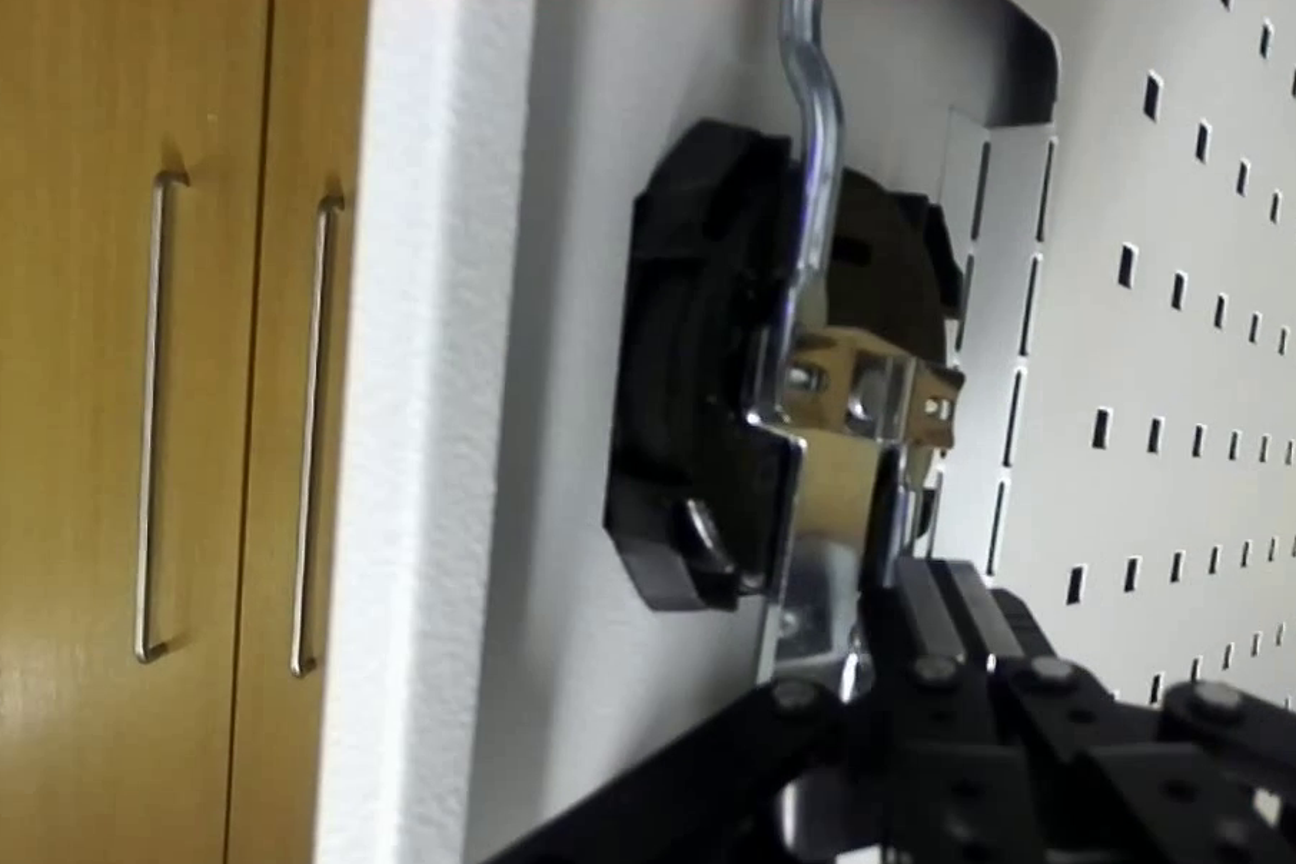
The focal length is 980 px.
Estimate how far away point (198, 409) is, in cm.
138.0
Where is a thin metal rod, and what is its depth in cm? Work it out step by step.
Pixel: (302, 660)
Endpoints: (301, 677), (329, 195)
Apparent span = √((329 − 301)² + (677 − 195)²) = 483 px
True span ≈ 67.5 cm
Distance from the camera = focal length × true span ÷ apparent span = 980 × 67.5 ÷ 483 = 137.0 cm
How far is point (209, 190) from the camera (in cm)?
135.0
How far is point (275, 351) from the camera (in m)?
1.36
